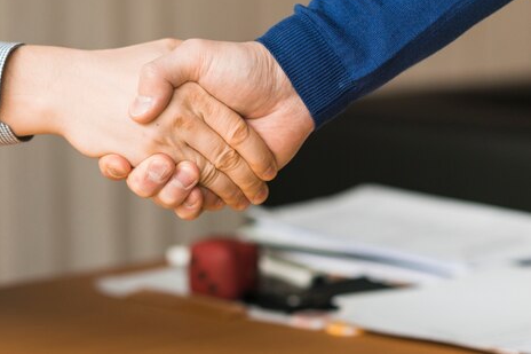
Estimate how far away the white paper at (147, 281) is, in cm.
165.8
